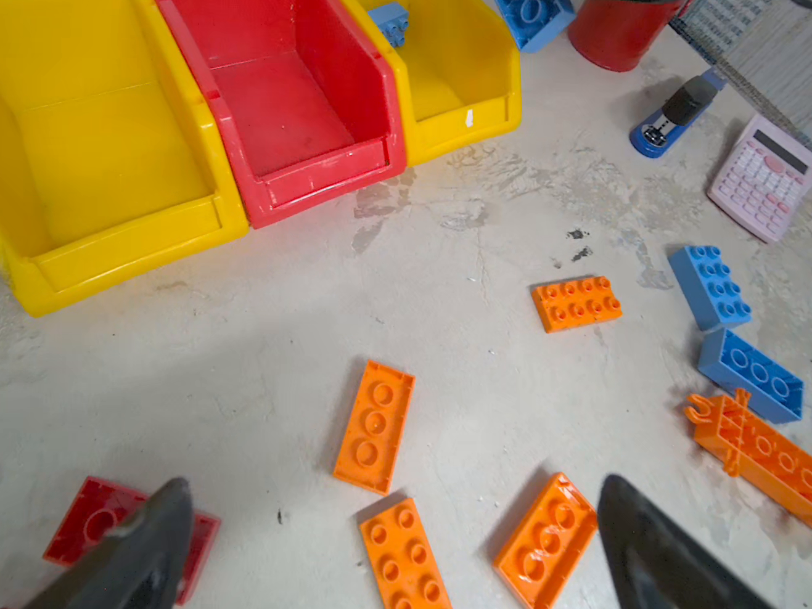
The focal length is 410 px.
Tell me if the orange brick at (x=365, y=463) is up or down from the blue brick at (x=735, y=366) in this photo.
down

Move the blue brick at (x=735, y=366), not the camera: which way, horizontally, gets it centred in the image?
left

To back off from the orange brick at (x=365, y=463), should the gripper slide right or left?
right

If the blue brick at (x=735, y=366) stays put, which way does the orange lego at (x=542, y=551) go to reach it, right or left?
right

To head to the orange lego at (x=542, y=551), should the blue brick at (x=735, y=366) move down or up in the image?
down

